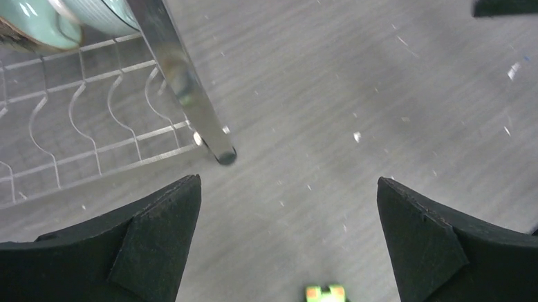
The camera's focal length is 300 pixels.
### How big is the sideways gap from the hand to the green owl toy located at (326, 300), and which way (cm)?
Estimate: 3.3 cm to the right.

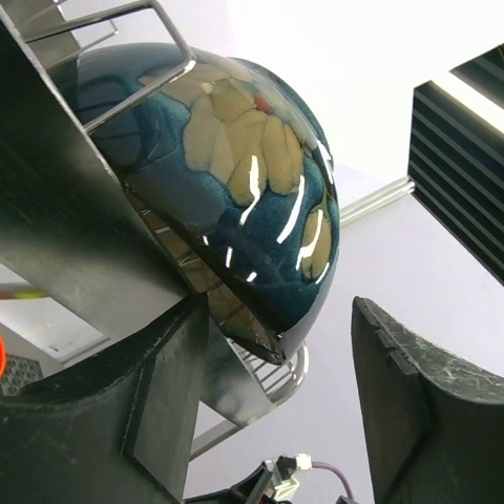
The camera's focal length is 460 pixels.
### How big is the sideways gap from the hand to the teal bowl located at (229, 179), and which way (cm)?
Estimate: 1.1 cm to the left.

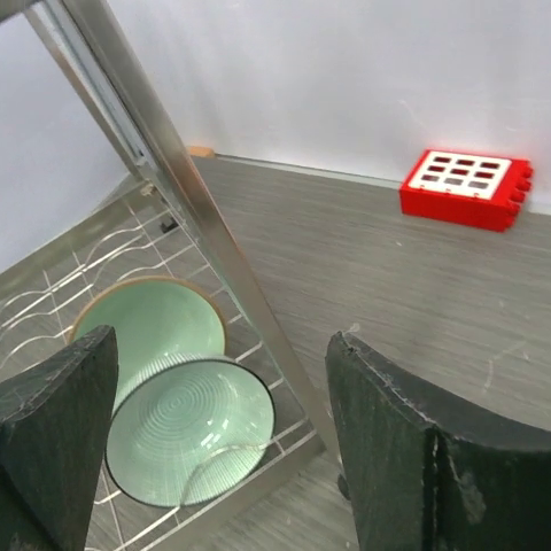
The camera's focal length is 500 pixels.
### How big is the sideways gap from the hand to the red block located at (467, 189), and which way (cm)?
Estimate: 21.7 cm to the right.

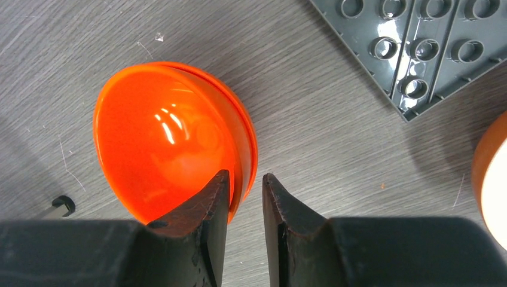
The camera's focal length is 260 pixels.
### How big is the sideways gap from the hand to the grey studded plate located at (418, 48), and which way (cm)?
Estimate: 10.5 cm to the right.

